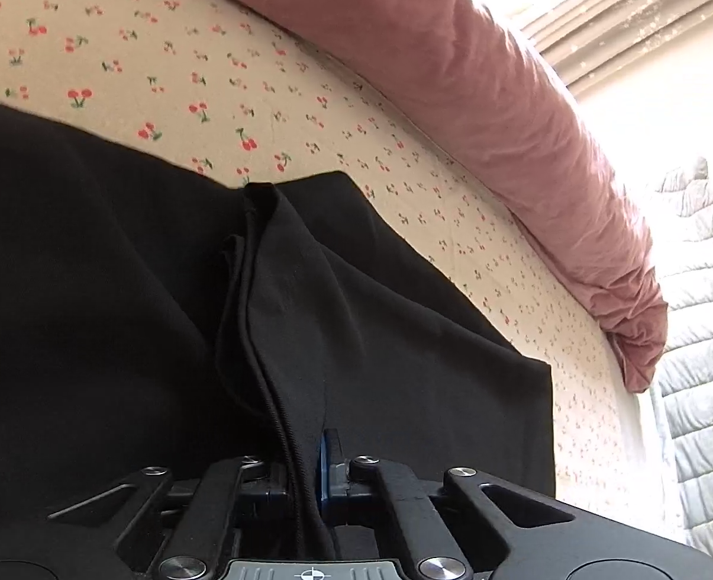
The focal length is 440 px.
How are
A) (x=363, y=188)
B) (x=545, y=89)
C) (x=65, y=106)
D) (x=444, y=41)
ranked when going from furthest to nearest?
(x=545, y=89) > (x=444, y=41) > (x=363, y=188) > (x=65, y=106)

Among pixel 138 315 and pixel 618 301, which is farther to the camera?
pixel 618 301

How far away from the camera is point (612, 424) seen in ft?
2.12

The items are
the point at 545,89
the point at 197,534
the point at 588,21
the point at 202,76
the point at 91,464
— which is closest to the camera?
the point at 197,534

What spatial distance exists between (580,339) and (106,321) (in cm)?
73.4

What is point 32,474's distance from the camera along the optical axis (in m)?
0.10

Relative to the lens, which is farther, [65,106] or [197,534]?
[65,106]

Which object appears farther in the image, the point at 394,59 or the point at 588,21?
the point at 588,21

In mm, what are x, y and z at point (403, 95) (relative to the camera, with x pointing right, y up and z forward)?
(51, 199, 420)

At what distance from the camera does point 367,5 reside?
33.3 centimetres

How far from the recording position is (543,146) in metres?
0.49

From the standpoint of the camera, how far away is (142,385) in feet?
0.46

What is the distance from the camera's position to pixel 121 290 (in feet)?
0.47

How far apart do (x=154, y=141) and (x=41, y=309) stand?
118 mm

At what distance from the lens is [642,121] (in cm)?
178.2

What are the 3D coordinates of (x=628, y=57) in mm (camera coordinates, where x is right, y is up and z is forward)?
(1511, 1301, 1836)

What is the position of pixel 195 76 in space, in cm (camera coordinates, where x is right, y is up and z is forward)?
(-9.9, 13.9, 24.6)

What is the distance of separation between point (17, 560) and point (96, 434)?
7.9cm

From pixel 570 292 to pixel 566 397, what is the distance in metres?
0.31

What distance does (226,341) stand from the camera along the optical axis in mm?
167

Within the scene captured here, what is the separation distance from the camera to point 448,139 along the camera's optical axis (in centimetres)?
47.3

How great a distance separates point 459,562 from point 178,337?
0.426ft

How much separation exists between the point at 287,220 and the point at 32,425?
0.14 meters
